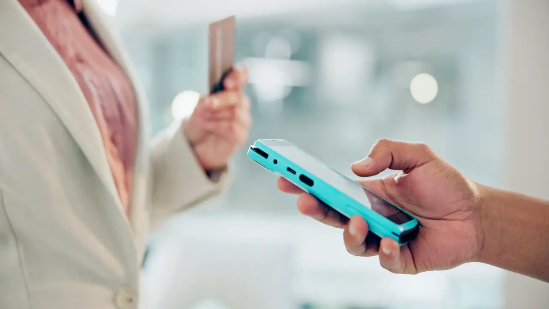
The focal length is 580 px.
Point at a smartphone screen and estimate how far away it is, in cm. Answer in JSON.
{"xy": [341, 182], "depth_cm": 47.4}
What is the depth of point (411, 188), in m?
0.52
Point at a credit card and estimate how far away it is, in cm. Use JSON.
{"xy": [221, 52], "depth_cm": 58.2}
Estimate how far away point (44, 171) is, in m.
0.44
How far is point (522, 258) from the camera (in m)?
0.51
